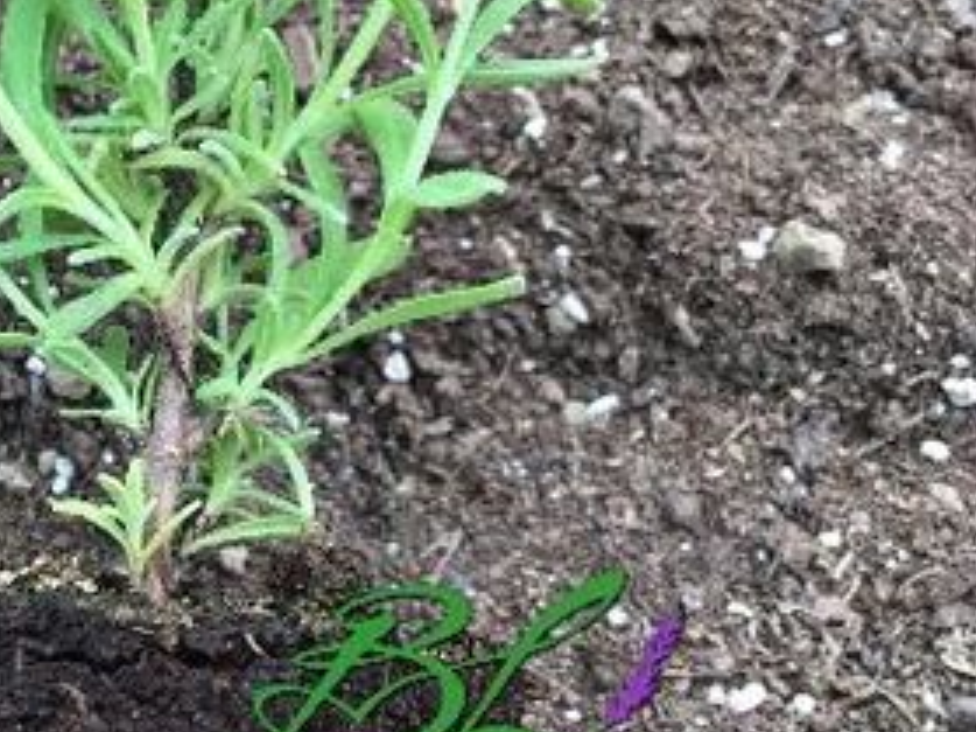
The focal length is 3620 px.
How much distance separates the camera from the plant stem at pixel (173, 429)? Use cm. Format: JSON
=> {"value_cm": 45.0}
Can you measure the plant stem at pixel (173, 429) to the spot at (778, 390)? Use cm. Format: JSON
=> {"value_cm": 11.0}
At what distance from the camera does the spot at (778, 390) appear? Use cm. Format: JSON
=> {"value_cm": 51.8}
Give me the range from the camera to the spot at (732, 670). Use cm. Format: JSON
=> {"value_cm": 49.4}
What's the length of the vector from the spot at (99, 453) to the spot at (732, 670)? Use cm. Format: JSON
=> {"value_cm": 9.2}
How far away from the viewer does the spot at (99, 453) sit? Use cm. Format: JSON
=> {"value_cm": 50.5}
